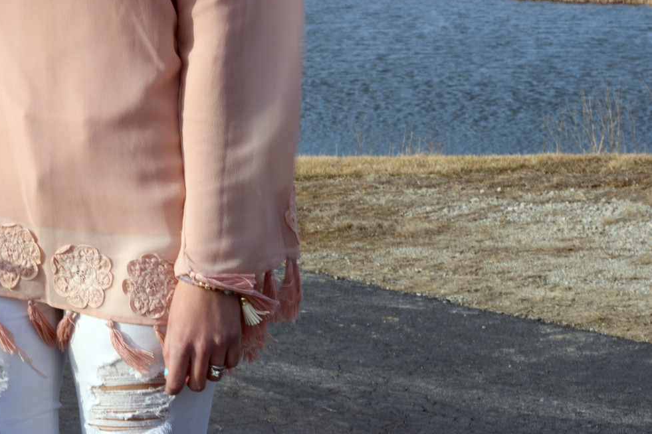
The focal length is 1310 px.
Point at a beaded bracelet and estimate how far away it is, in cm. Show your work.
Position in the image: (244, 302)
Endpoints: (182, 275), (262, 318)
Size in pixels = √((262 - 182)² + (318 - 275)²) = 91 px
True size ≈ 11.4 cm
Distance from the camera = focal length × true size / size in pixels = 1310 × 11.4 / 91 = 164.1 cm
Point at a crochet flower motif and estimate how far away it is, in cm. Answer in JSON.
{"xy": [11, 254], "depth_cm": 167.3}
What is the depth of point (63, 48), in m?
1.618
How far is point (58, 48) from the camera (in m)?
1.620
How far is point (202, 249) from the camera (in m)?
1.602
